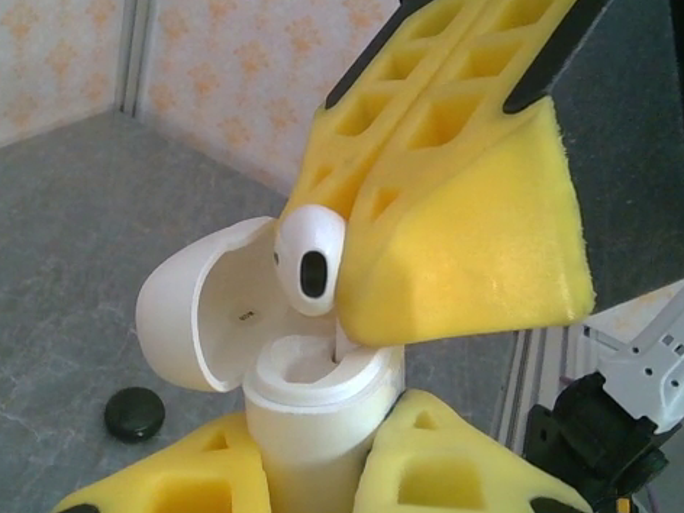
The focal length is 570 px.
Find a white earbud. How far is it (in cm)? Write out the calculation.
Pixel: (312, 229)
Edge pixels: (298, 310), (315, 205)
Size in the image = √((315 − 298)² + (310 − 205)²) = 106 px
Actual size ≈ 1.5 cm
Depth = focal length × actual size ÷ size in the image = 570 × 1.5 ÷ 106 = 8.1 cm
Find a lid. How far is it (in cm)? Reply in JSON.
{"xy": [213, 305], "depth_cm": 8.6}
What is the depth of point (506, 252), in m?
0.077
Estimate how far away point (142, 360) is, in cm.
54.1
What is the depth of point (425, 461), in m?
0.072
